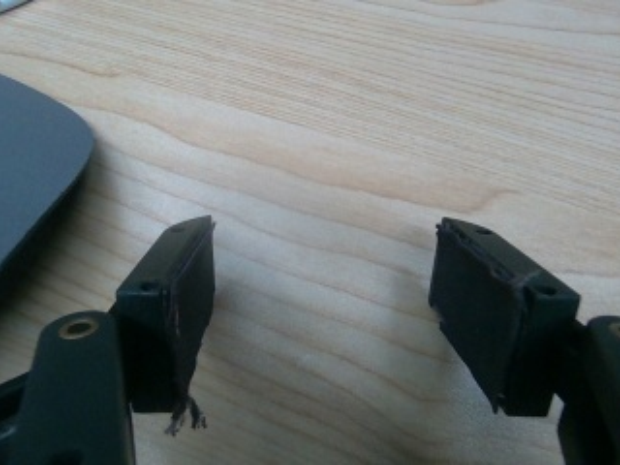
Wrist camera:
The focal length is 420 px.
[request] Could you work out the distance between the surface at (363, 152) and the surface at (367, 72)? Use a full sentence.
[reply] The segment joining the surface at (363, 152) and the surface at (367, 72) has a length of 3.6 cm.
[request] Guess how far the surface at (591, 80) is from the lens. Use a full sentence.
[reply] Seen from the camera, the surface at (591, 80) lies at a depth of 15.8 cm.
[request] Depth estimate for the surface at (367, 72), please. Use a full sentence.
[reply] From the viewpoint of this photo, the surface at (367, 72) is 15.3 cm away.
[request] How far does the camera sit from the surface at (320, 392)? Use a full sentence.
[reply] The surface at (320, 392) sits 10.1 cm from the camera.
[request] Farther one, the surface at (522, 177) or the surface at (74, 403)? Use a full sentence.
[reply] Of the surface at (522, 177) and the surface at (74, 403), the one farther from the camera is the surface at (522, 177).
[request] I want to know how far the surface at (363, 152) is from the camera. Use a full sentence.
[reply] The camera is separated from the surface at (363, 152) by 13.6 cm.
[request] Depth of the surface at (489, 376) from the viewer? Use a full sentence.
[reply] The distance between the lens and the surface at (489, 376) is 7.6 cm.
